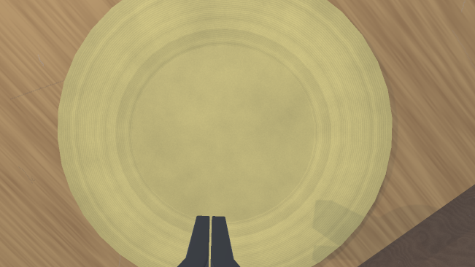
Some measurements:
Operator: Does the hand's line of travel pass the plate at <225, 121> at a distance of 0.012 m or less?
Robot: no
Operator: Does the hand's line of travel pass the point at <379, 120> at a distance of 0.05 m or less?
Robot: no
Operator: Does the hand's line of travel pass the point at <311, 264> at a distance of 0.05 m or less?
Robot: no
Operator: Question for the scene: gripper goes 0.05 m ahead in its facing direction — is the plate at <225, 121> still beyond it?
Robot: yes
